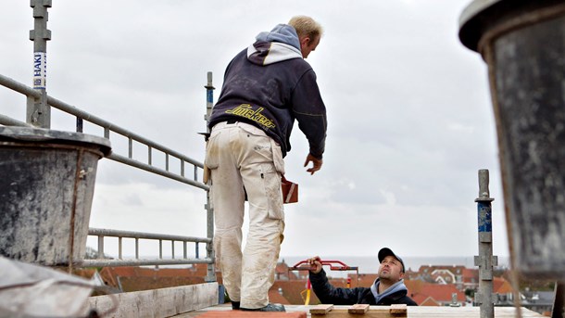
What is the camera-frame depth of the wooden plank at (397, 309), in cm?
414.1
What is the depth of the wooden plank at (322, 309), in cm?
442.2
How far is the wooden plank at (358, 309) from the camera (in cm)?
421.5
